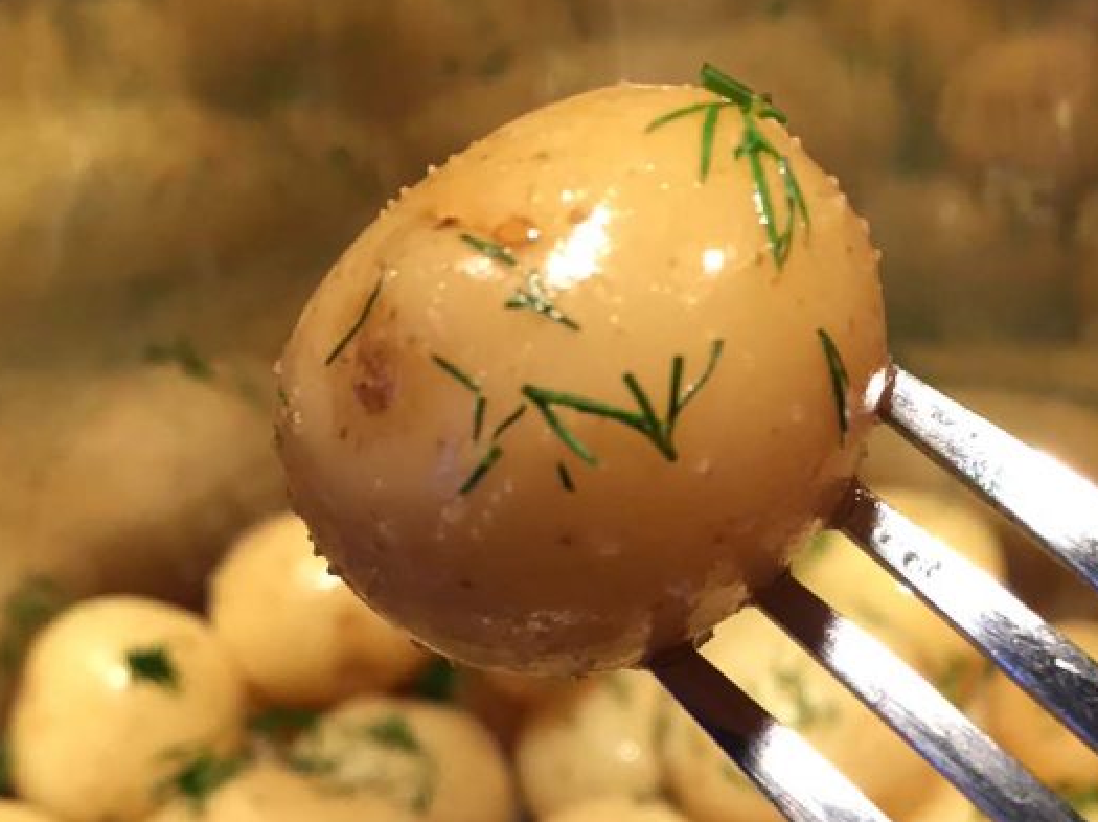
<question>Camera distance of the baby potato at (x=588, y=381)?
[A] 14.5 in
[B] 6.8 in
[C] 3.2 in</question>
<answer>[B] 6.8 in</answer>
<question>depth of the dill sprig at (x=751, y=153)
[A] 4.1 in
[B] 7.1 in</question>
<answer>[B] 7.1 in</answer>
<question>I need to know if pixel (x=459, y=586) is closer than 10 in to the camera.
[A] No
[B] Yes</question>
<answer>[B] Yes</answer>
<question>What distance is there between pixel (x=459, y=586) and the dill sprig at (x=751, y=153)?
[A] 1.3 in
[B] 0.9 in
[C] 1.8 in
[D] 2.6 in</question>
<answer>[A] 1.3 in</answer>
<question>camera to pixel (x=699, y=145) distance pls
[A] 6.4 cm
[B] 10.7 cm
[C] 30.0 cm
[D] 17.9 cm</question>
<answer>[D] 17.9 cm</answer>
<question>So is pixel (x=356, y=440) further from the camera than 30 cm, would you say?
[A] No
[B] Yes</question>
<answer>[A] No</answer>
